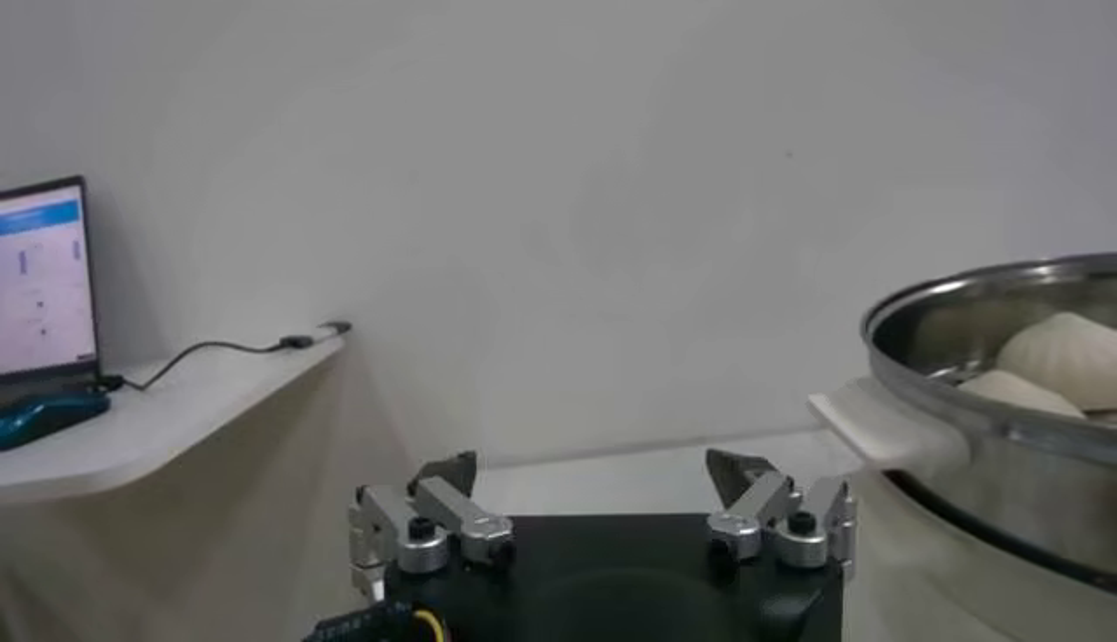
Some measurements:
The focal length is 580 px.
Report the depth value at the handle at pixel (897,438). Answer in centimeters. Depth: 28.1 cm.
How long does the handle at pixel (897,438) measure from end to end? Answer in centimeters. Best guess, 7.5 cm.
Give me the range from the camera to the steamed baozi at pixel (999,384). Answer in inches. I'd say 12.3 in.
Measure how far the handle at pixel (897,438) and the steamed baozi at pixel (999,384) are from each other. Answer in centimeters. They're about 8.4 cm apart.
